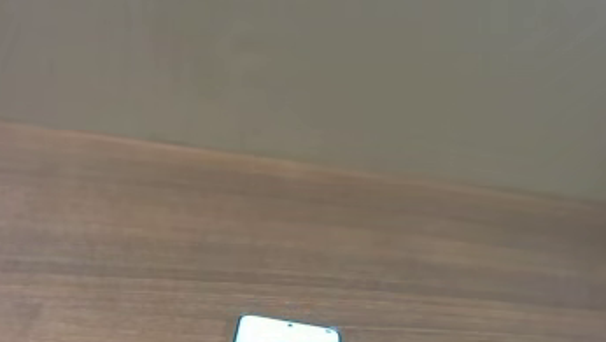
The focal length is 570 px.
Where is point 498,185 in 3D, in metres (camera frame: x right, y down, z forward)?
(0.237, 0.018, 0.688)

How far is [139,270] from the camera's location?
406 millimetres

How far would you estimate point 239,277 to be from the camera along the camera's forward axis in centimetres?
42.2

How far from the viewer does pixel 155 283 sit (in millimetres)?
397

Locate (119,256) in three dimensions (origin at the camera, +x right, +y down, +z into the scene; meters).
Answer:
(-0.135, 0.064, 0.417)

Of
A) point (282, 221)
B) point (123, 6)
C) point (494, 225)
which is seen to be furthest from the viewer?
point (494, 225)

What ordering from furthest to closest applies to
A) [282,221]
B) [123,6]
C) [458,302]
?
1. [123,6]
2. [282,221]
3. [458,302]

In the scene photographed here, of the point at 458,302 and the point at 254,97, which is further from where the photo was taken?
the point at 254,97

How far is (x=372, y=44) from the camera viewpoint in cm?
59.4

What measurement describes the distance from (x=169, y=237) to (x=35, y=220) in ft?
0.333

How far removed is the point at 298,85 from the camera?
0.603m

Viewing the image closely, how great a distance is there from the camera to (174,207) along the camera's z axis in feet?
1.625

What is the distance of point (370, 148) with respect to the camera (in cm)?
64.4

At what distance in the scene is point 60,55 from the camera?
564 mm

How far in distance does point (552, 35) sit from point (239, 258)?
0.418 m

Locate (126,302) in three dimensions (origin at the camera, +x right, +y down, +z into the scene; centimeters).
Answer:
(-11.7, 8.8, 37.4)

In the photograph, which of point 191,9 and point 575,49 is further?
point 575,49

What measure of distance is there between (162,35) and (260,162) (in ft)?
0.526

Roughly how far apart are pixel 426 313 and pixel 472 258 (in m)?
0.113

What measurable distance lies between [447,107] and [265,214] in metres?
0.253

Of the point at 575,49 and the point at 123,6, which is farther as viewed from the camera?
the point at 575,49

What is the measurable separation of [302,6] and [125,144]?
0.742 ft

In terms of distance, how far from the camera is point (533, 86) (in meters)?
0.638
